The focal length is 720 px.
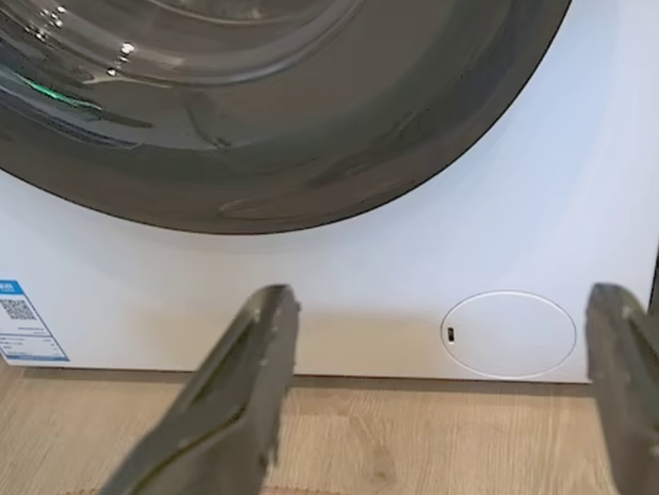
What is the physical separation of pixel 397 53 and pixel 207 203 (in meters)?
0.175

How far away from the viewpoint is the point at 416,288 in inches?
22.60

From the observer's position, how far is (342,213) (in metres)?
0.481

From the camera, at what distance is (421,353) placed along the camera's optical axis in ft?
2.069

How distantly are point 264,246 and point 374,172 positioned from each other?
0.491ft

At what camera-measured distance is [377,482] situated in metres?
0.624

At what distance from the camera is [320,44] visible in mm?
436

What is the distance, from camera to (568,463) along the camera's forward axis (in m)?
0.602

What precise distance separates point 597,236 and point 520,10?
0.207 m

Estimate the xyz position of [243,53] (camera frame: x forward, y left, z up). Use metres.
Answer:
(0.464, 0.055, 0.125)

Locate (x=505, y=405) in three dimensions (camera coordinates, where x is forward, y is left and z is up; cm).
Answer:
(65.6, -16.0, -14.4)

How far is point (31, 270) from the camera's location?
65.2 cm

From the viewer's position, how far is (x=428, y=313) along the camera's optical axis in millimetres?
592

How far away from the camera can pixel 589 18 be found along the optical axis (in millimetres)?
395

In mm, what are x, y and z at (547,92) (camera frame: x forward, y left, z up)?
(432, -136, 97)

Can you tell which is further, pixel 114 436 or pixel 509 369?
pixel 114 436

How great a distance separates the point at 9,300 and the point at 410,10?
478mm

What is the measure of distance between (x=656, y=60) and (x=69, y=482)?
0.595m

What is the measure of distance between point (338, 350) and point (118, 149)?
0.260 metres
